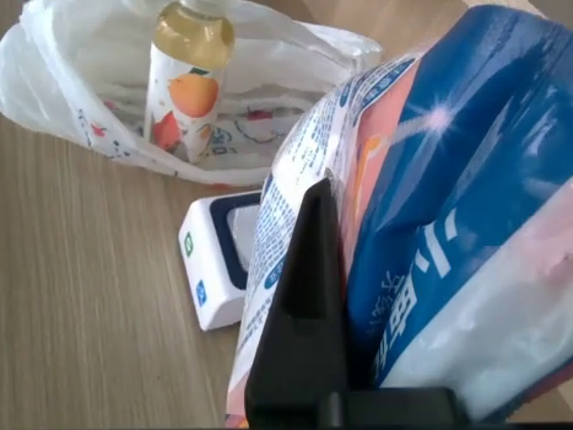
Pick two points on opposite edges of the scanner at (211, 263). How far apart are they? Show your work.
True size: about 10.7 cm
Edge pixels: (201, 327), (223, 195)
Apparent size = sqrt((223 - 201)^2 + (327 - 195)^2) = 134 px
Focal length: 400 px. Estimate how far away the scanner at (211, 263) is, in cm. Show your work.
Depth = focal length * true size / apparent size = 400 * 10.7 / 134 = 31.9 cm
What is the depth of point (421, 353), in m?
0.060
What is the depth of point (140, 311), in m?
0.310
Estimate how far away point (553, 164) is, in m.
0.048
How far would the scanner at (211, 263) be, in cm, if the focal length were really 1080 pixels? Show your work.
Depth = focal length * true size / apparent size = 1080 * 10.7 / 134 = 86.2 cm
